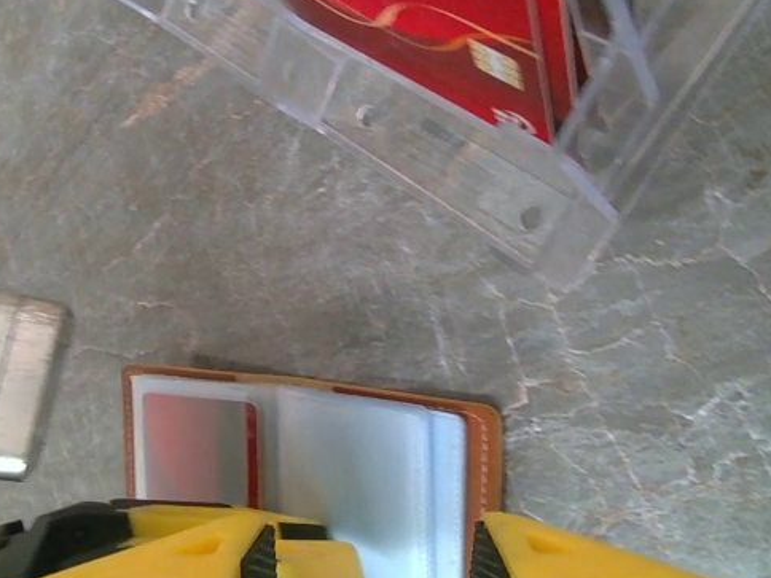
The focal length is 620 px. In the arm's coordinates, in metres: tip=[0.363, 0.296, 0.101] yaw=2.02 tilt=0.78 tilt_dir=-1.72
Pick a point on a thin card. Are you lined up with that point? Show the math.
Thin card: pixel (437, 5)
Spot straight below the gripper: (579, 434)
Gap right in the picture ≈ -0.005 m
Gap up in the picture ≈ 0.089 m
Picture right, in the arm's axes = (cos(yaw), sin(yaw)) = (cos(2.02), sin(2.02)) = (-0.434, 0.901)
Picture up, in the arm's axes = (-sin(yaw), cos(yaw)) = (-0.901, -0.434)
Move = gap right * picture right + gap up * picture up = -0.005 * (-0.434, 0.901) + 0.089 * (-0.901, -0.434) = (-0.078, -0.043) m
Target = tip + move = (0.363, 0.296) + (-0.078, -0.043) = (0.285, 0.253) m
Distance to move = sqrt((-0.078)^2 + (-0.043)^2) = 0.089 m
Lined up (within 0.02 m)? 0.089 >= 0.02, so no
